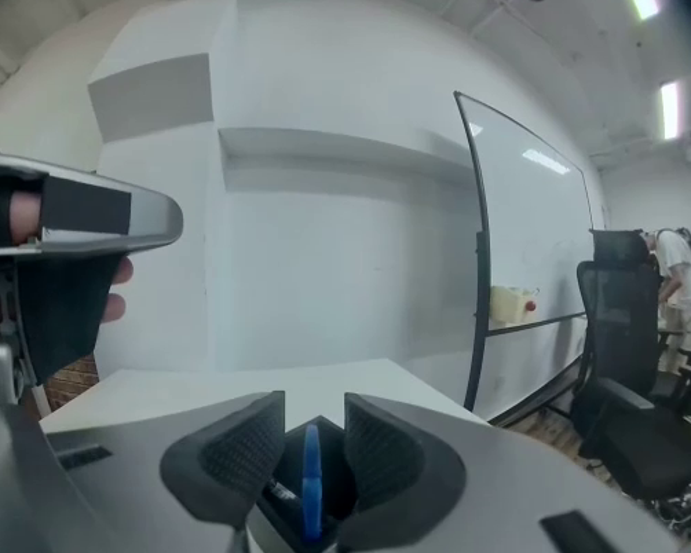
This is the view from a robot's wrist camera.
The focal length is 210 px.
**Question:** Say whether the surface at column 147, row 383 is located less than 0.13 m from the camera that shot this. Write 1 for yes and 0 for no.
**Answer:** 0

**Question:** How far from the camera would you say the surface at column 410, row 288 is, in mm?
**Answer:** It's roughly 869 mm from the lens.

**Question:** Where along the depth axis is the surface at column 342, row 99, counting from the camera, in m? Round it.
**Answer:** I'd say 0.62 m.

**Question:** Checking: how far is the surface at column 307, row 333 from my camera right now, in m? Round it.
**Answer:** Roughly 0.72 m.

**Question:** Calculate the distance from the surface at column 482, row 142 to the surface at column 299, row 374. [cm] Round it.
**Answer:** Straight line: 96 cm.

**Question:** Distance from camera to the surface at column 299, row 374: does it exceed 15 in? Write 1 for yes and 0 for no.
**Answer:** 1

